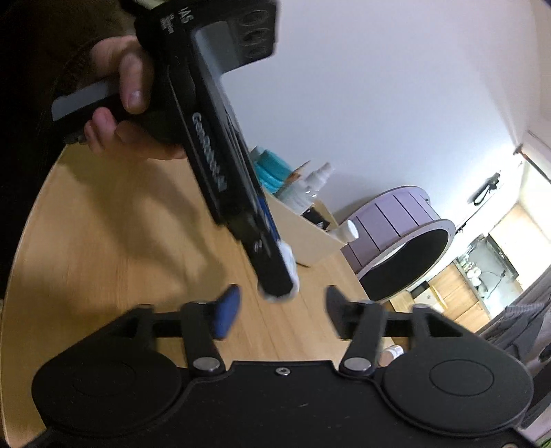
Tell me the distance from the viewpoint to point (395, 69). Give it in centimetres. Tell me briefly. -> Point (395, 69) has a depth from the camera of 85.3 centimetres.
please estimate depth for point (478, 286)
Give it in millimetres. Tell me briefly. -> The camera sees point (478, 286) at a depth of 2715 millimetres.
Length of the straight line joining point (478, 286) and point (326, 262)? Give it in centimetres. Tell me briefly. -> The real-world distance between point (478, 286) and point (326, 262) is approximately 350.3 centimetres.
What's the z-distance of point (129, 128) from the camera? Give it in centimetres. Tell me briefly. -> Seen from the camera, point (129, 128) lies at a depth of 13.3 centimetres.
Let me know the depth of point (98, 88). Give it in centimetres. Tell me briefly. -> Looking through the camera, point (98, 88) is about 11.7 centimetres away.
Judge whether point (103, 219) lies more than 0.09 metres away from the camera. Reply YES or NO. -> YES
